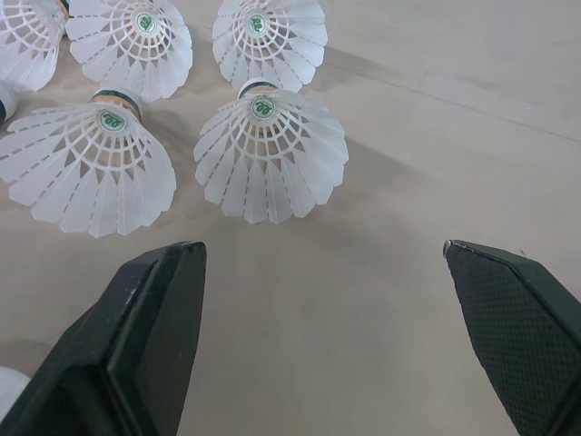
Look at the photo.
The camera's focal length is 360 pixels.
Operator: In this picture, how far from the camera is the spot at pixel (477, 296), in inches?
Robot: approx. 3.4 in
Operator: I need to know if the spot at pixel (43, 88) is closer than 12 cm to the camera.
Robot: no
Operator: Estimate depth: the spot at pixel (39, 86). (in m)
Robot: approx. 0.215 m
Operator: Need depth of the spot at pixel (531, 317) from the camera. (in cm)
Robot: approx. 6.6 cm
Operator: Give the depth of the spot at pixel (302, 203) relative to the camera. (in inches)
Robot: approx. 6.8 in
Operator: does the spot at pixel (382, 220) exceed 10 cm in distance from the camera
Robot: yes
